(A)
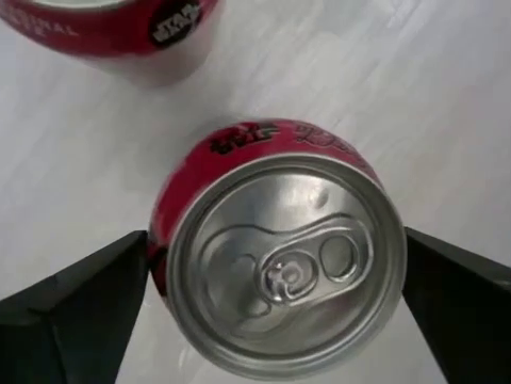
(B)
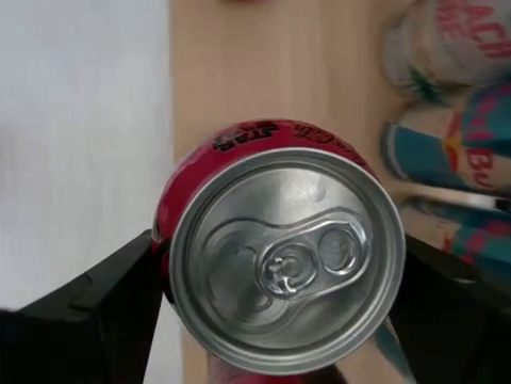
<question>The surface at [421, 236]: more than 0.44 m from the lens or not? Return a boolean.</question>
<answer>False</answer>
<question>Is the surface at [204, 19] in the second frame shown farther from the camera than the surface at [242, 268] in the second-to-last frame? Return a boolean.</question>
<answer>True</answer>
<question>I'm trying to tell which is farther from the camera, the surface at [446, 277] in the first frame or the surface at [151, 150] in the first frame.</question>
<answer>The surface at [151, 150] in the first frame.</answer>
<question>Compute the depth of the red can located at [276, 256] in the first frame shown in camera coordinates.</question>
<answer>0.086 m.</answer>
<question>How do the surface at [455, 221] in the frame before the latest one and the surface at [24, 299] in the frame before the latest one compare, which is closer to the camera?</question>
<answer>The surface at [24, 299] in the frame before the latest one.</answer>
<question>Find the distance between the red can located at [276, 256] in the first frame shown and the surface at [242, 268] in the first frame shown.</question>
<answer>0.009 m.</answer>
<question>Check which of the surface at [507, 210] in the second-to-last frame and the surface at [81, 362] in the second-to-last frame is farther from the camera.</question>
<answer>The surface at [507, 210] in the second-to-last frame.</answer>
